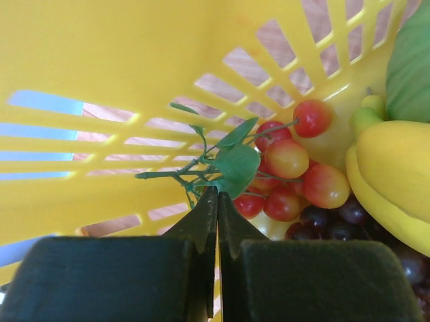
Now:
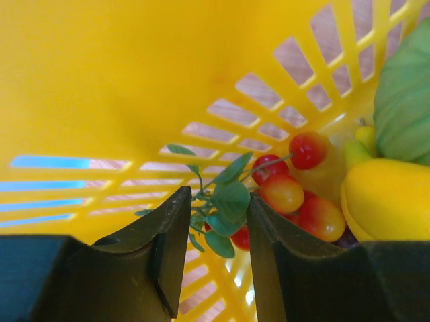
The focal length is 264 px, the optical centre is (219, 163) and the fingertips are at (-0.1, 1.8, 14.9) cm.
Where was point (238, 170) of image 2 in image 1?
[243, 134]
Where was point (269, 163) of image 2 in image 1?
[273, 129]
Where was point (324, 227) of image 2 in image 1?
[328, 193]
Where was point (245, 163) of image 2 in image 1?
[250, 128]
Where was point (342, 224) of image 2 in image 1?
[347, 190]
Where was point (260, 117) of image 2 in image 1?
[271, 77]
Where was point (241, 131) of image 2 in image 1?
[251, 91]
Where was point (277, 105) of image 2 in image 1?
[289, 65]
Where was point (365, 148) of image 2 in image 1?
[376, 112]
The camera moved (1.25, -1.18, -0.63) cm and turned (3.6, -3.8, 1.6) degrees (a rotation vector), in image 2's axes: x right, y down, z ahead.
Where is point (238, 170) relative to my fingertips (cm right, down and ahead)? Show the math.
In image 1: (243, 134)
Lens distortion: small
With the camera's turn undone = (243, 134) rotated by (-3.6, 3.8, -1.6) degrees = (260, 150)
Disparity in x = 260 - 238 = 22 px
Pixels from centre = 260 - 219 = 41 px
Depth = (focal length · move right - pixels from centre · move ahead) / disparity = (264 · 1.25 - 41 · (-0.63)) / 22 = (330 - (-25.83)) / 22 = 355.83 / 22 = 16.2 cm
Right of the camera = (x - centre x) · depth / focal length = (238 - 219) · 16.2 / 264 = 1.2 cm
Down from the camera = (y - centre y) · depth / focal length = (170 - 163) · 16.2 / 264 = 0.4 cm
Offset = (right, down, depth) - fingertips = (1.2, 0.4, 16.2) - (-0.1, 1.8, 14.9) = (1.3, -1.4, 1.3) cm
If I closed now, would that point be between the fingertips? no
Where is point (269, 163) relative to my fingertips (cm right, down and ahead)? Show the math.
In image 1: (273, 129)
Lens distortion: small
With the camera's turn undone = (273, 129) rotated by (-3.6, 3.8, -1.6) degrees = (290, 144)
Disparity in x = 290 - 269 = 21 px
Pixels from centre = 290 - 219 = 71 px
Depth = (focal length · move right - pixels from centre · move ahead) / disparity = (264 · 1.25 - 71 · (-0.63)) / 21 = (330 - (-44.73)) / 21 = 374.73 / 21 = 17.8 cm
Right of the camera = (x - centre x) · depth / focal length = (269 - 219) · 17.8 / 264 = 3.4 cm
Down from the camera = (y - centre y) · depth / focal length = (163 - 163) · 17.8 / 264 = 0.0 cm
Offset = (right, down, depth) - fingertips = (3.4, 0.0, 17.8) - (-0.1, 1.8, 14.9) = (3.5, -1.8, 2.9) cm
If I closed now, would that point be between the fingertips? no
